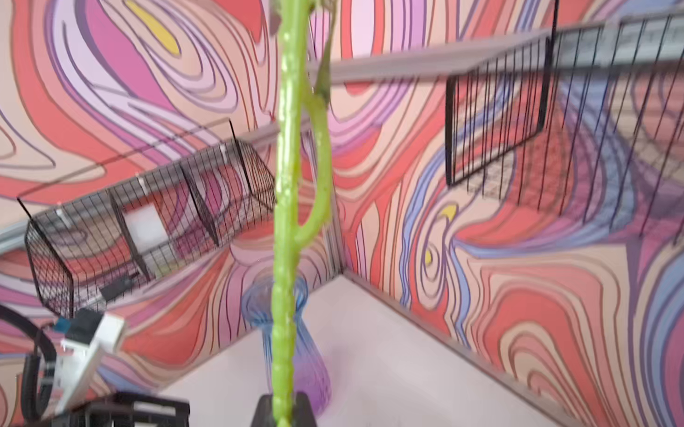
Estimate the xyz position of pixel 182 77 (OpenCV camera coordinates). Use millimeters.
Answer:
(-281, -223, 520)

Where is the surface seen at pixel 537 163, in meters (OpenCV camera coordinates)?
(0.234, -0.055, 0.439)

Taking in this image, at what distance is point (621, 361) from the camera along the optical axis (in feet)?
1.450

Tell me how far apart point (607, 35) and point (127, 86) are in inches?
23.35

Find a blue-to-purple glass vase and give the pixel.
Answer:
[310, 373]

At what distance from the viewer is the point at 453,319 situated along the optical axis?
2.071 feet

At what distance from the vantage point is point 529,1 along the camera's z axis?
1.261ft

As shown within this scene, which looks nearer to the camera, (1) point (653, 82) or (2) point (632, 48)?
(2) point (632, 48)

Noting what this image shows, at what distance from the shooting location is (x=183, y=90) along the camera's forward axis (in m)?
0.527

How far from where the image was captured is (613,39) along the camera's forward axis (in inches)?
12.43

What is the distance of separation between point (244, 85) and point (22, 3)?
332mm

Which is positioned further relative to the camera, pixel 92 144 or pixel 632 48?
pixel 92 144

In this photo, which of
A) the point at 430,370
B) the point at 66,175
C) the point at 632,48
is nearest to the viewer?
the point at 632,48

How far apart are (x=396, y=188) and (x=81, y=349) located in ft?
1.755

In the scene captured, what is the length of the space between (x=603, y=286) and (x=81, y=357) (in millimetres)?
578

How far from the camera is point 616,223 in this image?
1.320 ft

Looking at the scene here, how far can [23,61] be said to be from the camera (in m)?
0.380

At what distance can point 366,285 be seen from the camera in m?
0.796
